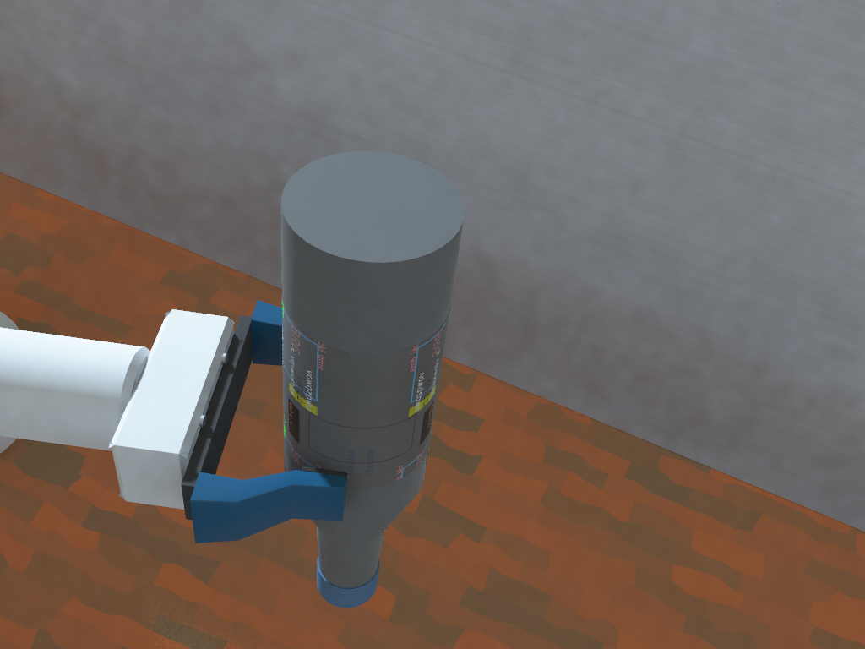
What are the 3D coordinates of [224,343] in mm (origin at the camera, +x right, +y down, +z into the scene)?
(-87, 8, 399)

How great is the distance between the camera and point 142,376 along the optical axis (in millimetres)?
381

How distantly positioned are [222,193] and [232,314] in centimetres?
26.3

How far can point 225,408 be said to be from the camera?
0.39m

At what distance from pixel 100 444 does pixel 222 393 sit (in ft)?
0.17

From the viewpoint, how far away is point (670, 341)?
84.0cm

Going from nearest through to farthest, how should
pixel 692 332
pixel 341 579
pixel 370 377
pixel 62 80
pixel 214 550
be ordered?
pixel 370 377 < pixel 341 579 < pixel 214 550 < pixel 692 332 < pixel 62 80

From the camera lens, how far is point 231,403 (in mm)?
397

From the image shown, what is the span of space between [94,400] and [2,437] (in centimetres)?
34.1

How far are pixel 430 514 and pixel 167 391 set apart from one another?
12.90 inches

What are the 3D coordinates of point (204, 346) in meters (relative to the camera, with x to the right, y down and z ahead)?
(-0.094, 0.009, 0.394)

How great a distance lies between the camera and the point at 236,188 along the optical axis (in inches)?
37.06

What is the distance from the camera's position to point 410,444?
366 millimetres

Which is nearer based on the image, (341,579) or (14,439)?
(341,579)

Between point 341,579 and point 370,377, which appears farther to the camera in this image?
point 341,579

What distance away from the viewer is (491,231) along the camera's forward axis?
818 mm

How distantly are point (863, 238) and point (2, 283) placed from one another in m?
0.63

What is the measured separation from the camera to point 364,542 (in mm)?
420

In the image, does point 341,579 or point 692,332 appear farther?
point 692,332

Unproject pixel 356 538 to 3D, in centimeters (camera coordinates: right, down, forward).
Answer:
(-3.3, 9.2, 41.1)

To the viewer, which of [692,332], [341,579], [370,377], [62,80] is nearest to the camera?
[370,377]

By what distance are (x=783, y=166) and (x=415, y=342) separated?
38.9 centimetres

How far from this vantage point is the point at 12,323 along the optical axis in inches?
27.27
